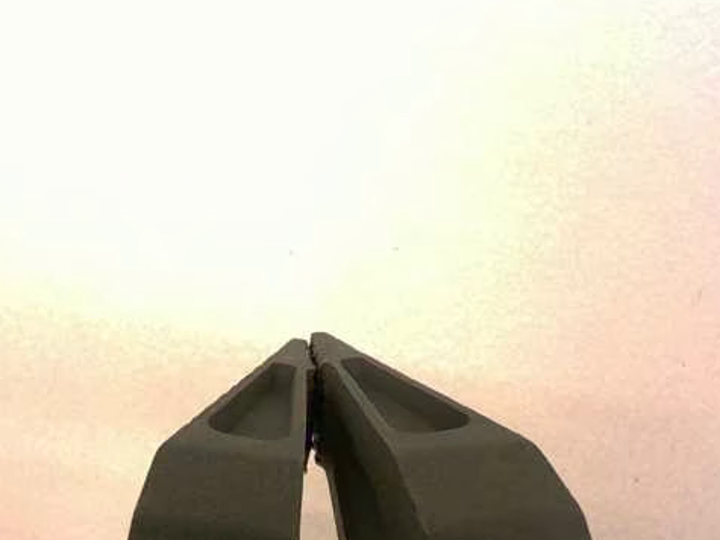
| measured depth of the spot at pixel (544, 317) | 33 cm |
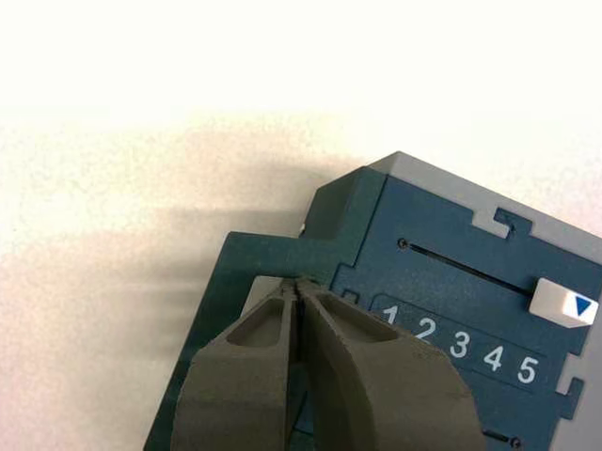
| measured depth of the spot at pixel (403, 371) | 8 cm |
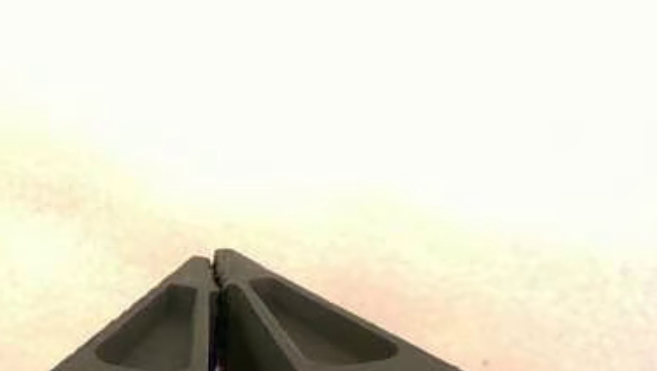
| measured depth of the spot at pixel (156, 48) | 29 cm |
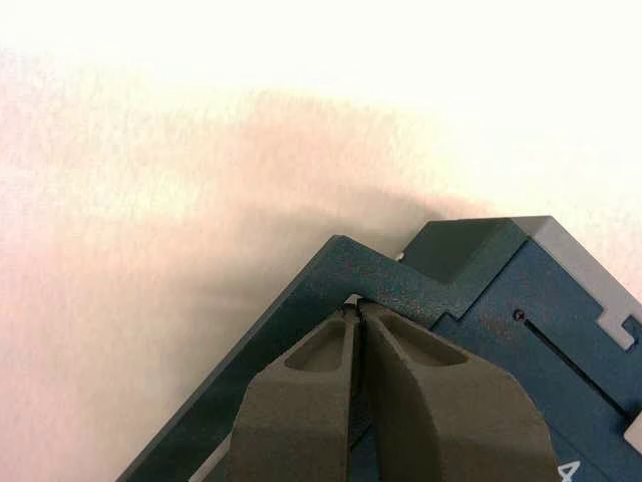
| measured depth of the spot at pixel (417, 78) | 21 cm |
